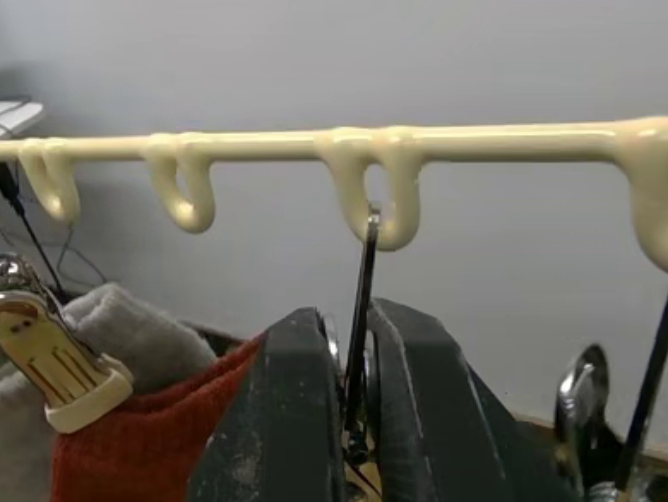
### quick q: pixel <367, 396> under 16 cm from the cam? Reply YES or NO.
YES

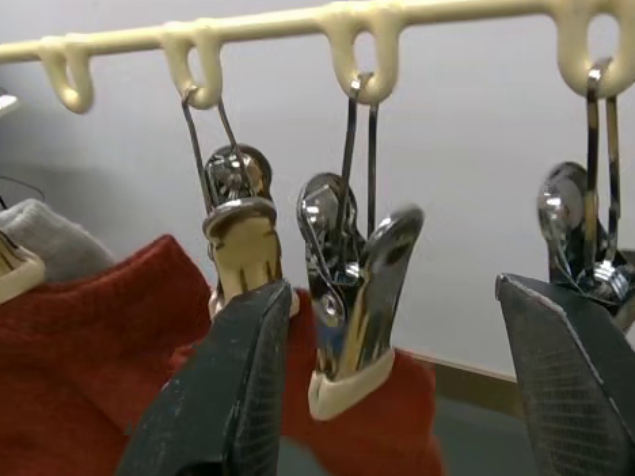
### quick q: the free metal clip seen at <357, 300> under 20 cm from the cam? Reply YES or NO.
YES

